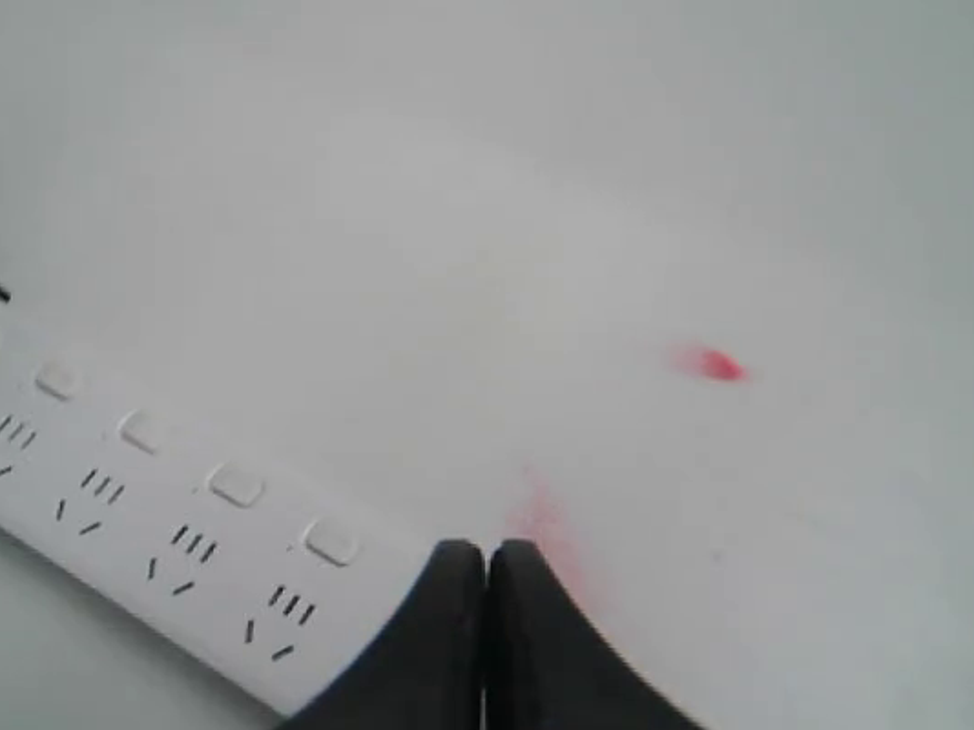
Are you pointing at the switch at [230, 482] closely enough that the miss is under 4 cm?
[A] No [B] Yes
A
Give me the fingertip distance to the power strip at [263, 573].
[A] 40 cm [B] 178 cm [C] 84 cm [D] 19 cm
D
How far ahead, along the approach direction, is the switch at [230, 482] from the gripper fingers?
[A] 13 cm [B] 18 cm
B
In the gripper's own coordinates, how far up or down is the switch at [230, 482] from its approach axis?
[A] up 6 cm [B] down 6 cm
B
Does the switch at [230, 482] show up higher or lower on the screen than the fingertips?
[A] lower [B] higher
B
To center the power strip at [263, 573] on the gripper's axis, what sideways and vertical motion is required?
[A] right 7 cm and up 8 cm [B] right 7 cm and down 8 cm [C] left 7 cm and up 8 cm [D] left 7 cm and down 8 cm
D
